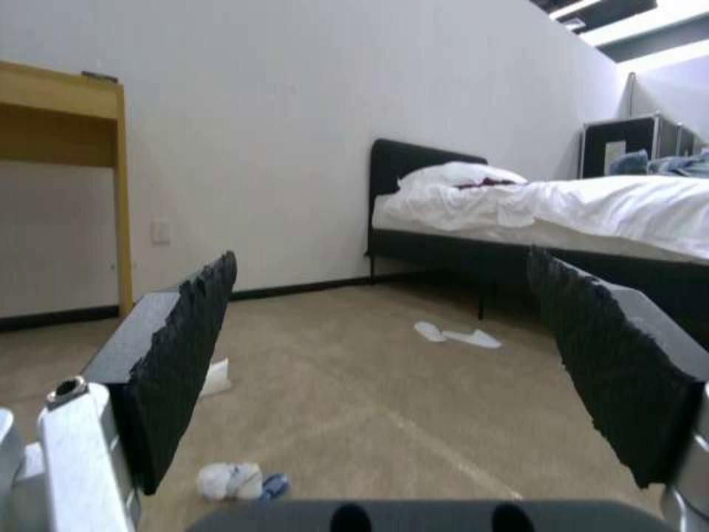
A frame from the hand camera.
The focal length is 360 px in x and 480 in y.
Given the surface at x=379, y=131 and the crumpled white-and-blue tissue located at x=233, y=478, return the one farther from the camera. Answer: surface at x=379, y=131
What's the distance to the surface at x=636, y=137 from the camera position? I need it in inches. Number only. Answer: 160.6
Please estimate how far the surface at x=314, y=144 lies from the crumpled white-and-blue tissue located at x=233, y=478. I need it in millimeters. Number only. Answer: 1972
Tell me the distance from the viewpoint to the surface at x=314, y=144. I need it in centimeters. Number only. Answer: 247.1
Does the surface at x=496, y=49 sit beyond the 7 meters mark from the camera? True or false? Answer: False
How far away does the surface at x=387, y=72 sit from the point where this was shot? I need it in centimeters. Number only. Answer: 275.6
